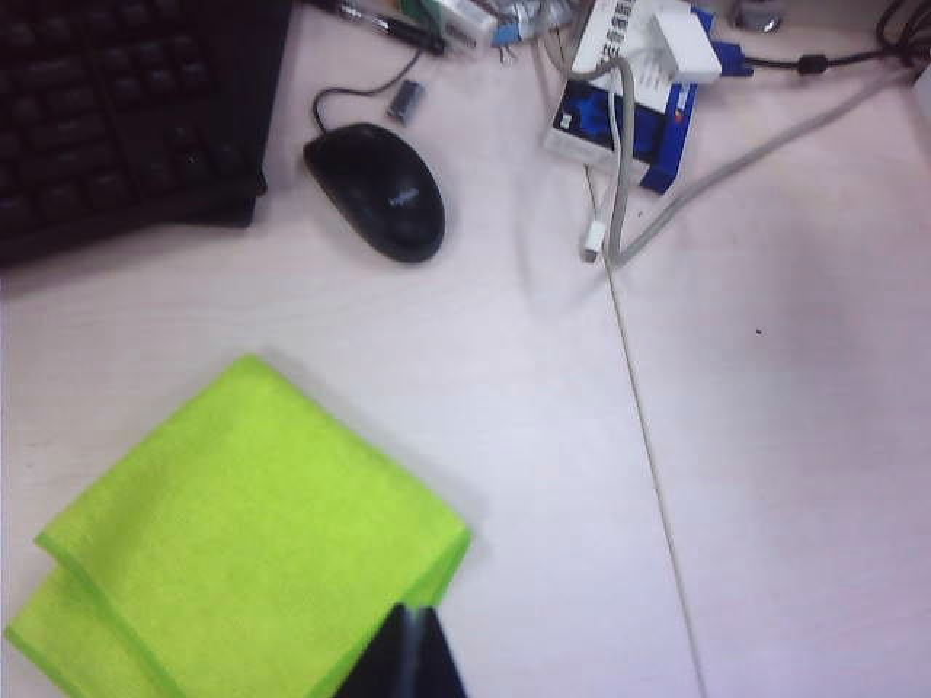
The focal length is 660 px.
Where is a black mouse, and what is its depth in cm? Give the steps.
Location: (376, 191)
Opposite edges: (335, 130), (435, 252)
Size in the image = sqrt((435 - 335)^2 + (252 - 130)^2) = 158 px
Actual size: about 10.3 cm
Depth = focal length * actual size / size in the image = 660 * 10.3 / 158 = 43.0 cm
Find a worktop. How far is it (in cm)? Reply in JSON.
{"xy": [786, 482], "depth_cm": 40.7}
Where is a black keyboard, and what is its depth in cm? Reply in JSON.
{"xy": [124, 118], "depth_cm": 37.4}
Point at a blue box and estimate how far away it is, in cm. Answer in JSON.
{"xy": [669, 143], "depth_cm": 47.7}
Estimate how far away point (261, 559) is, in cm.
32.1
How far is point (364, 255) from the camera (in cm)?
41.9
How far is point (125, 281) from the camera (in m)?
0.382
